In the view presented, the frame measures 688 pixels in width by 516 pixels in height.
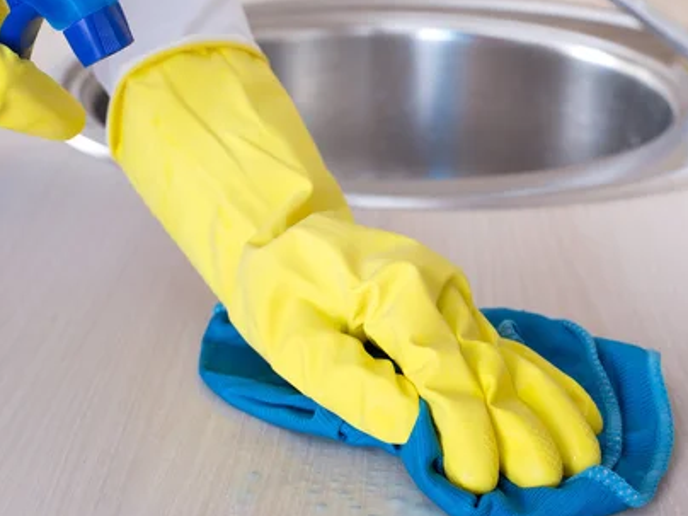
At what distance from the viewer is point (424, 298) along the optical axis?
1.87 feet

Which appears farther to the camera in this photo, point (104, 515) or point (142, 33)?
point (142, 33)

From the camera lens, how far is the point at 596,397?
23.9 inches

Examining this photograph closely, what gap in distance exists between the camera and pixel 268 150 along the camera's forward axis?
0.67m

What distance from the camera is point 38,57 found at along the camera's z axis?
113cm

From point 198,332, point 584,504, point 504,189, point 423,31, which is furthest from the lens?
point 423,31

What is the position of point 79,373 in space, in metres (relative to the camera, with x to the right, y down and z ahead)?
(-0.14, 0.06, 0.65)

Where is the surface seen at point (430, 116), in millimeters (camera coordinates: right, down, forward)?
(94, -154, 1323)

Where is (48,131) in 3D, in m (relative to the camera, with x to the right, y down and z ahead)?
(-0.15, -0.06, 0.62)

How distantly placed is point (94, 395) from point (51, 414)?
0.08ft

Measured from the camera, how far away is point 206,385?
64cm

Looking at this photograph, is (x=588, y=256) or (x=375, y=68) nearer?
(x=588, y=256)

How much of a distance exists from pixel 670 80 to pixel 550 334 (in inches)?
20.0

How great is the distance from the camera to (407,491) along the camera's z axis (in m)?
0.56

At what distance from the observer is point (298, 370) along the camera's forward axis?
0.58m

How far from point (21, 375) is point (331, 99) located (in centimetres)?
74

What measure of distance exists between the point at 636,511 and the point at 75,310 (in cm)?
34

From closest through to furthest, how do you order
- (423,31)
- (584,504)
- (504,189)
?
(584,504)
(504,189)
(423,31)

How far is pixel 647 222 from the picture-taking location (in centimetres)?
81

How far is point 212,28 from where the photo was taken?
2.42 ft

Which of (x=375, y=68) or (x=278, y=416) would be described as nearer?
(x=278, y=416)

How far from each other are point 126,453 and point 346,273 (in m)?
0.14

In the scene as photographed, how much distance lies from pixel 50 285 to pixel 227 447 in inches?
8.2
